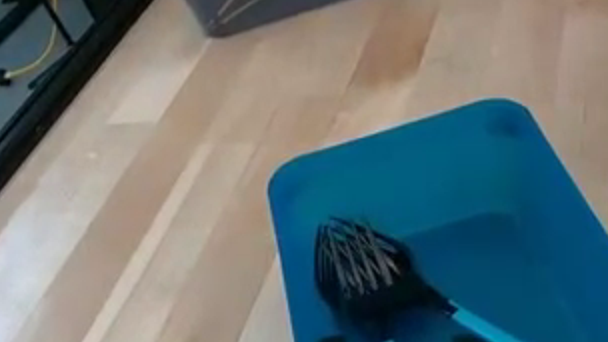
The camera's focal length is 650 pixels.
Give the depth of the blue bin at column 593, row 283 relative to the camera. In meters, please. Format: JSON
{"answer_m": 0.263}
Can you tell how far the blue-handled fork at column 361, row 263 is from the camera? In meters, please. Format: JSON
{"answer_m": 0.312}
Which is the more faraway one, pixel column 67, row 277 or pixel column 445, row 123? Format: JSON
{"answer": "pixel column 67, row 277"}
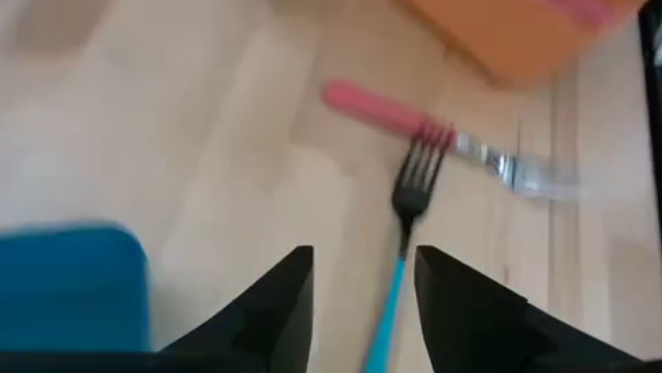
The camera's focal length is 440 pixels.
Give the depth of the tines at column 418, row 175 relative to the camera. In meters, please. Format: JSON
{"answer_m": 0.295}
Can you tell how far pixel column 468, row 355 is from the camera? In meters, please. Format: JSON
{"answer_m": 0.076}
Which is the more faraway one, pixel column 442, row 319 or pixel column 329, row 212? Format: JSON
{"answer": "pixel column 329, row 212"}
